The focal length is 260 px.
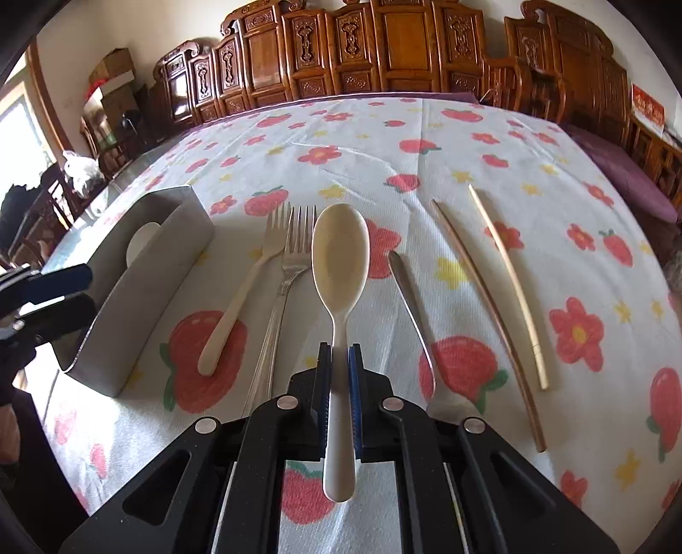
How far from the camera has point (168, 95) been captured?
3.706 feet

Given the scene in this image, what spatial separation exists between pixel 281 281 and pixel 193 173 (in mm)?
342

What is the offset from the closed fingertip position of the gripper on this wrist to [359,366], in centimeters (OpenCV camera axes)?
(0.7, -0.5, -2.6)

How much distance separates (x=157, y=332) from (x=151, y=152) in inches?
35.76

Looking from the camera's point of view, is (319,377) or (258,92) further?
(258,92)

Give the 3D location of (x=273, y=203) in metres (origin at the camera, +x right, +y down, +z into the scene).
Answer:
(-0.068, -0.087, 0.255)

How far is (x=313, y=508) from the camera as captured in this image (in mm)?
97

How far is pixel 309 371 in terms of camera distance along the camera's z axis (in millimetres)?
99

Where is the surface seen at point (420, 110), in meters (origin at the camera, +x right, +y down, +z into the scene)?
(0.149, -0.326, 0.386)

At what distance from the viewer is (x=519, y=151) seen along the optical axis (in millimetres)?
265

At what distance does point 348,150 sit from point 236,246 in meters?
0.191

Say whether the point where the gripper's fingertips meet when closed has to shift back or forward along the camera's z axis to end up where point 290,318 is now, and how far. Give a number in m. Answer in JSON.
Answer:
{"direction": "forward", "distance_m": 0.039}

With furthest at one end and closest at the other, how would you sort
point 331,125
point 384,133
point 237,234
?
1. point 331,125
2. point 384,133
3. point 237,234

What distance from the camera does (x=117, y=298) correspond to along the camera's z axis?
0.144m

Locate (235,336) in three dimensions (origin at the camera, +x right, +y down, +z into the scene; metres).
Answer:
(-0.071, 0.033, 0.167)

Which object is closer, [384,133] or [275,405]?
[275,405]

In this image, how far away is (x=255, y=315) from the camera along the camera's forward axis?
0.174 meters

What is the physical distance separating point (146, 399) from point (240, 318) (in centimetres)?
10.2

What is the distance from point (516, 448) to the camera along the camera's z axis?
0.311 feet

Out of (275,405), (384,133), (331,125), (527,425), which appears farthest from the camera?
(331,125)

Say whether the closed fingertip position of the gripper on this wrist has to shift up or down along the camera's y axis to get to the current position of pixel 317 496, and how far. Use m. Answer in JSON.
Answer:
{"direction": "down", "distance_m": 0.069}

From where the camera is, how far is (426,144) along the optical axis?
0.290 meters

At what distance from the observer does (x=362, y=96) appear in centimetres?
86.4

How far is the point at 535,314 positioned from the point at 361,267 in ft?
0.395

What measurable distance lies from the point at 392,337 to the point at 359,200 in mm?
138

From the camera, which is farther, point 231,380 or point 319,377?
point 231,380

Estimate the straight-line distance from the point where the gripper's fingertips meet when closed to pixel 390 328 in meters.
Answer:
0.039
